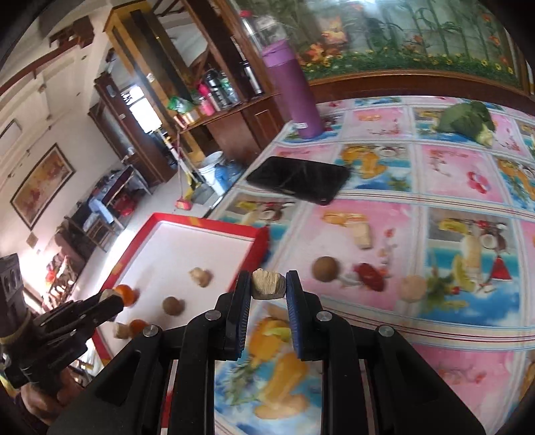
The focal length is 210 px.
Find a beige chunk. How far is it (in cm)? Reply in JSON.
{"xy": [268, 284], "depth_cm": 10.9}
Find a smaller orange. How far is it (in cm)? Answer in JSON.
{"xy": [129, 295], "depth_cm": 24.2}
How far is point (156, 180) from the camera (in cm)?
349.9
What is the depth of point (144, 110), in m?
2.938
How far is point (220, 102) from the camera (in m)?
1.496
